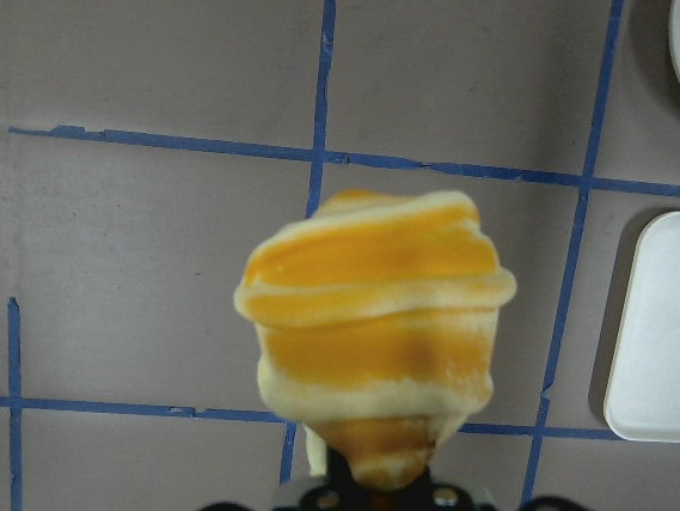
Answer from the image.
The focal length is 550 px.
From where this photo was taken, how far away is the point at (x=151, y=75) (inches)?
17.3in.
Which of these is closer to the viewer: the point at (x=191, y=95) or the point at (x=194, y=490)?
The point at (x=191, y=95).
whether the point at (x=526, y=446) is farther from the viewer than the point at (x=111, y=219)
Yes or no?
Yes.
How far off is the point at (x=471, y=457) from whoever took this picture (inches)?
21.1in.
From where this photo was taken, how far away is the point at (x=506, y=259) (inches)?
19.6in.
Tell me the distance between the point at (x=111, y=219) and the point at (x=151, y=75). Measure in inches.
4.8in.
